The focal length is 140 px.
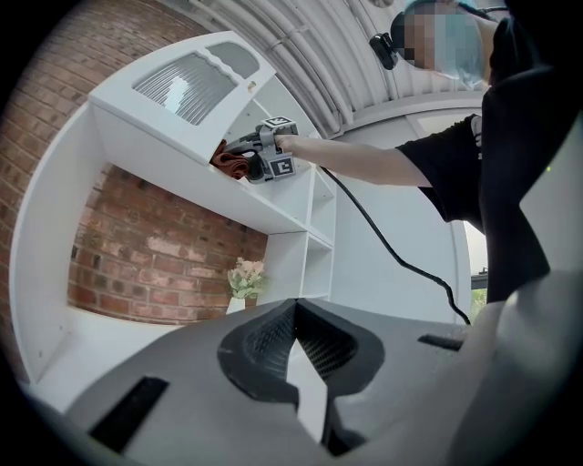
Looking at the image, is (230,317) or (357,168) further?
(357,168)

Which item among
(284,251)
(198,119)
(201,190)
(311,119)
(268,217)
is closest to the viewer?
(198,119)

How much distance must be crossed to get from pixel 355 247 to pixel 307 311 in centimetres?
106.2

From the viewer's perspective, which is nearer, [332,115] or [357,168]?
[357,168]

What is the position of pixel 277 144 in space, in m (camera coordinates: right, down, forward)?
(-0.035, -0.195, 0.276)

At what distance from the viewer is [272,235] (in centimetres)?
66.3

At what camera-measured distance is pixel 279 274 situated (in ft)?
1.855

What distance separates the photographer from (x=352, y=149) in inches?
9.95

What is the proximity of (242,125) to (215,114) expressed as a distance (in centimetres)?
25.4

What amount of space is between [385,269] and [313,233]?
676mm

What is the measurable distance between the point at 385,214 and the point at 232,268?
1116 millimetres

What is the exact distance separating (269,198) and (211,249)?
1.254 feet

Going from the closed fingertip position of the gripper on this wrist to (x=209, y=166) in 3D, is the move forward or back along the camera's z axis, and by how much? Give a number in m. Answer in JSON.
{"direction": "forward", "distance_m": 0.143}

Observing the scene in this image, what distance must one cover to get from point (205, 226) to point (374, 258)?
107.0cm

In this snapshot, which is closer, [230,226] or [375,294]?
[230,226]

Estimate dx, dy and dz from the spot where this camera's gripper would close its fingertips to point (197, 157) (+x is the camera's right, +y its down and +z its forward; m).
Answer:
(-0.197, -0.201, 0.110)

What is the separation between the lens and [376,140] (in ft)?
3.857

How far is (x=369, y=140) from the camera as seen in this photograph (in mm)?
1231

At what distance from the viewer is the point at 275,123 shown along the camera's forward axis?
10.64 inches

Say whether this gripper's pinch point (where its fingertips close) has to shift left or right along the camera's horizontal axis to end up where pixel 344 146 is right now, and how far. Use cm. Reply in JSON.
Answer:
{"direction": "right", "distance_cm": 10.2}

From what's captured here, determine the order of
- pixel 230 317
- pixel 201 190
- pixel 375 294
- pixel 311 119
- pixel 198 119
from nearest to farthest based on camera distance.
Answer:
pixel 230 317 < pixel 198 119 < pixel 201 190 < pixel 375 294 < pixel 311 119

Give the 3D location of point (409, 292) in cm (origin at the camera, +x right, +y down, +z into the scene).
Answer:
(76.7, 40.5, 70.2)

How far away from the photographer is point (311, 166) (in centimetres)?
63.3

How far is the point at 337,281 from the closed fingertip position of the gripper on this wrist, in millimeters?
1040

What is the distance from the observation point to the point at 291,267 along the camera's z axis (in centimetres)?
54.1

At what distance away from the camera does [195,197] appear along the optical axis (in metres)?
0.393

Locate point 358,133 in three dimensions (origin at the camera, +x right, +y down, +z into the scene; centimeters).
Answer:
(78.0, -117.3, 134.4)
